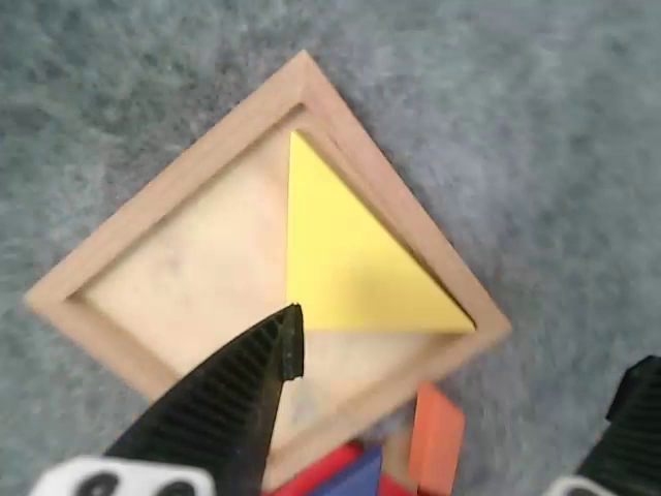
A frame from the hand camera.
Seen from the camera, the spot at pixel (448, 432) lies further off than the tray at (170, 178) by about 1.5 inches.
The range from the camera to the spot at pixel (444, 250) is 6.3 inches.
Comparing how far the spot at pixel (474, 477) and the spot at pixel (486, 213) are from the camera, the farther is the spot at pixel (474, 477).
